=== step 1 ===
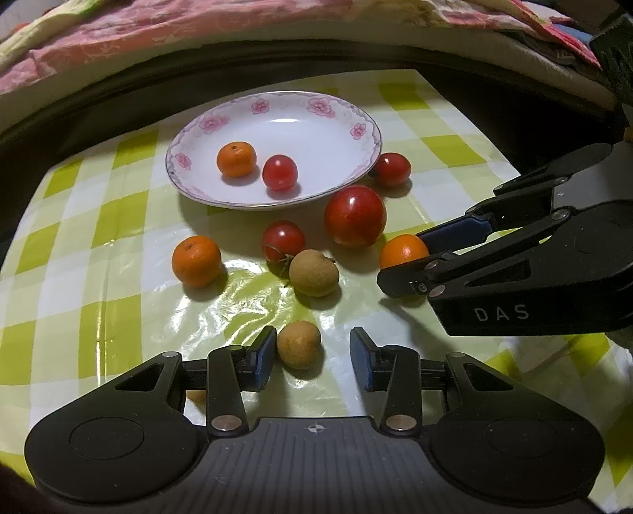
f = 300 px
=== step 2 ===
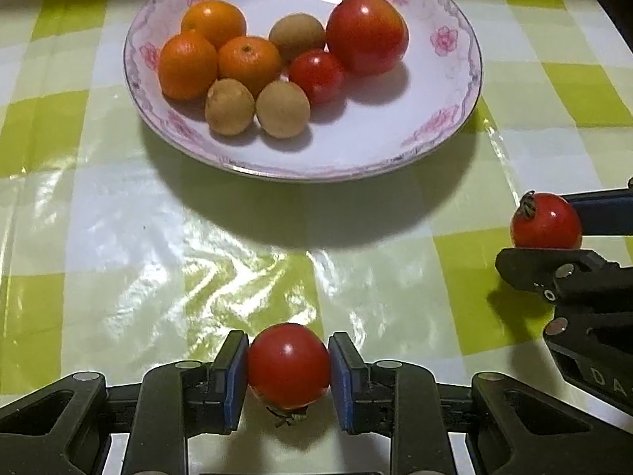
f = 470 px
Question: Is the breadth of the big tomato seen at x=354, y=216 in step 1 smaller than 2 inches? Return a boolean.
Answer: True

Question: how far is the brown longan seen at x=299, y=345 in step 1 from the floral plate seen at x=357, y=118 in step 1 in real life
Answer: Around 8.2 inches, point to point.

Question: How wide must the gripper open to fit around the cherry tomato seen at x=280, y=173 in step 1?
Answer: 1.0 inches

